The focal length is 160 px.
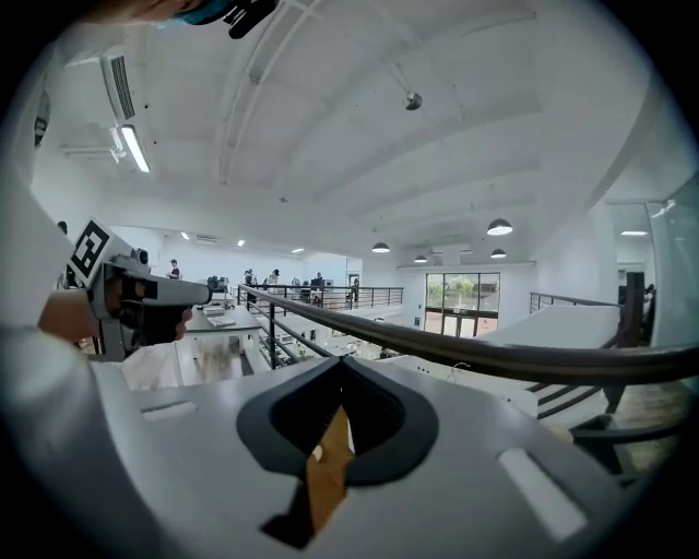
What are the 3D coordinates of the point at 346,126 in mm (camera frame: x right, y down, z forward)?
(17, -2420, 2156)

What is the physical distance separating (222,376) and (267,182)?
4.134 metres

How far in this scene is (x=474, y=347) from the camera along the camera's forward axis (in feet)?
1.071

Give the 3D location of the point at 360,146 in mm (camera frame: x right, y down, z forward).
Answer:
(285, -2382, 2630)

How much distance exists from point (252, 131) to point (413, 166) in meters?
3.141

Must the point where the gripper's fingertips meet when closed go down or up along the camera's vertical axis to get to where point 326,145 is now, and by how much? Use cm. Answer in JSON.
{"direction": "up", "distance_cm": 244.3}

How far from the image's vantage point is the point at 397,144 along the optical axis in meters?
2.488

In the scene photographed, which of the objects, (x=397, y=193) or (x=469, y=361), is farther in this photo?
(x=397, y=193)

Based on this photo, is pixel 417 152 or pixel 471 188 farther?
pixel 471 188

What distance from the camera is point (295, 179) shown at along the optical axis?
3633mm

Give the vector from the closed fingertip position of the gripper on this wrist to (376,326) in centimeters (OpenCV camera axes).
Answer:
(11.4, 13.4, 44.9)

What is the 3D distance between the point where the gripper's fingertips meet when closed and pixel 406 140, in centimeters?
347.5

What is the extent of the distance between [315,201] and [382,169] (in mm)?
2265

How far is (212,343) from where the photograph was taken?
7.339 ft

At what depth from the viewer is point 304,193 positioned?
4310mm

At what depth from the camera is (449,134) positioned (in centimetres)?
200.0

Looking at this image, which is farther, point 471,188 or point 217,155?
point 471,188

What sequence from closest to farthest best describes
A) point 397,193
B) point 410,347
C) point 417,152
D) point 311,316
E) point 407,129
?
point 410,347, point 311,316, point 407,129, point 417,152, point 397,193

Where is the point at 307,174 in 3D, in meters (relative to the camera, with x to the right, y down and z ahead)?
(-0.895, -2.329, 3.450)

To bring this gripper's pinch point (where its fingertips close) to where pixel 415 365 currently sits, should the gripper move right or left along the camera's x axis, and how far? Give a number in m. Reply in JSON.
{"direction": "right", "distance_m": 0.213}

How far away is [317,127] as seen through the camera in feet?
7.068

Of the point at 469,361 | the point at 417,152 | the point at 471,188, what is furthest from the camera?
the point at 471,188

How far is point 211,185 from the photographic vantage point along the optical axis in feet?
9.826

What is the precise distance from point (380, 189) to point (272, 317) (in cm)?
392.8

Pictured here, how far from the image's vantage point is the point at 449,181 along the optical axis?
10.429 feet

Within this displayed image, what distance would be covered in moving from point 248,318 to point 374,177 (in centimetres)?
375.1

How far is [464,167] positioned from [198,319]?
4.918 metres
